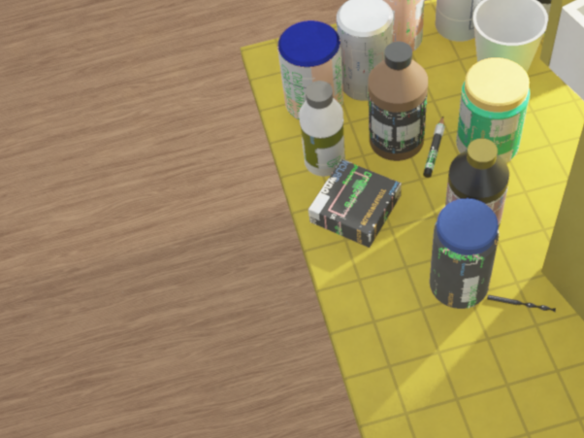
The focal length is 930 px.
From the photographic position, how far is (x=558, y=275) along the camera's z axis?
38.83 inches

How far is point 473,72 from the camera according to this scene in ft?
3.38

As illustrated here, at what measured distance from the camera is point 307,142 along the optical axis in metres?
1.07

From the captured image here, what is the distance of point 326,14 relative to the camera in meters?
2.57

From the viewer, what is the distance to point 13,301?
7.042 feet

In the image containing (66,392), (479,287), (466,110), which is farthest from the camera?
(66,392)

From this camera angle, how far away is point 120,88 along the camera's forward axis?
2.48 m

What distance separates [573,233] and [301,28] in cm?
40.4

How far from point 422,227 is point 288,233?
1.13 meters

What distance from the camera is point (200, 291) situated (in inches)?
83.45

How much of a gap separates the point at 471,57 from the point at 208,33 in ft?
4.84

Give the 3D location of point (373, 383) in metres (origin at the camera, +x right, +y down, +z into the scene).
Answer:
(0.085, 0.171, 0.965)

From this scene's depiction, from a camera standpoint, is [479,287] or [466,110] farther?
[466,110]

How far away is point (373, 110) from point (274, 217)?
1165 millimetres

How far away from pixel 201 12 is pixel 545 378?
6.206 feet

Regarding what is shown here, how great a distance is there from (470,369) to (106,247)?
4.581 feet

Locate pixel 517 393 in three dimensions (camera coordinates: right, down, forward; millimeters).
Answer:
(230, 178, 946)

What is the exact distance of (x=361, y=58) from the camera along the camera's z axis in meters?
1.10

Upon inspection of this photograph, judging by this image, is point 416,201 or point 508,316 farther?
point 416,201

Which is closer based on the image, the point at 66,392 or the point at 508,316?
the point at 508,316

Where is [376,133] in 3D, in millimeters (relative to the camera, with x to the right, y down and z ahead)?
(100, -100, 1091)

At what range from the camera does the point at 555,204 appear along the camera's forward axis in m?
1.07

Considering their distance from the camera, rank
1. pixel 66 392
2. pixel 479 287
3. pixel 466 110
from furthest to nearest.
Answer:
pixel 66 392
pixel 466 110
pixel 479 287
